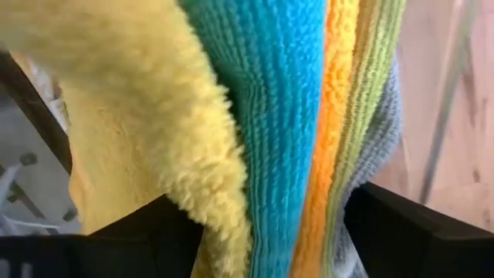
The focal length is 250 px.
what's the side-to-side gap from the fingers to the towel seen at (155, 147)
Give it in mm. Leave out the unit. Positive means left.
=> 36
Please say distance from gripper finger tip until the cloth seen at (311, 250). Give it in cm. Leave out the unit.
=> 3
